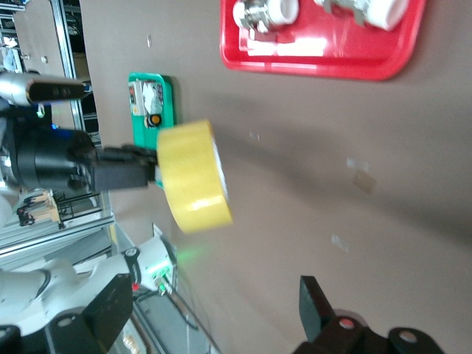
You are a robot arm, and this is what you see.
Measuring sideways from the red tray seen at (325,44), which edge of the frame, right or left, could a ruler reach only in the longest distance?
1) right
2) left
Answer: 2) left
For a grab at the centre of this view, which way should the robot correct to get the red tray seen at (325,44), left or right?
1) right
2) left
Answer: 1) right
